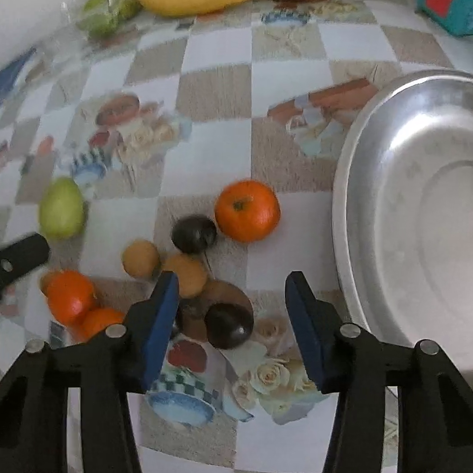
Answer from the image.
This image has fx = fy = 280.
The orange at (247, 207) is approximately 0.036 m in width.
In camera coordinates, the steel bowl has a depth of 0.137 m.
